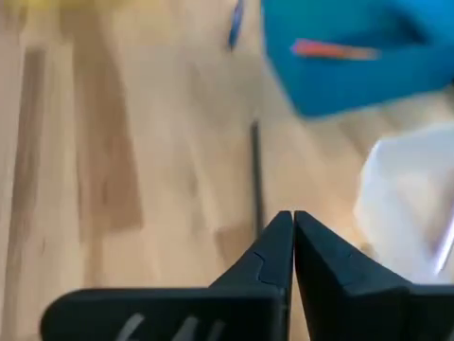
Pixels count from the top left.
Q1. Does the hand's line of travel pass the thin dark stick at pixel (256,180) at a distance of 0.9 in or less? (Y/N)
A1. N

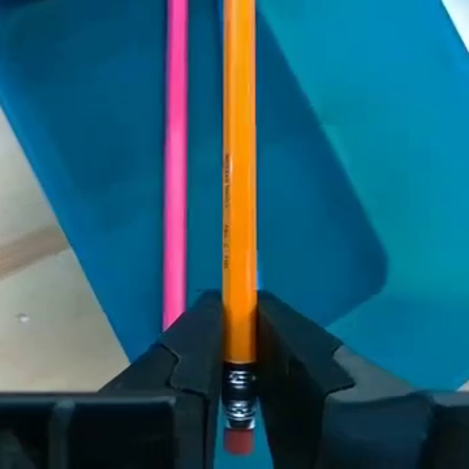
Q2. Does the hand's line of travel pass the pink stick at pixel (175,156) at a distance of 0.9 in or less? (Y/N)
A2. N

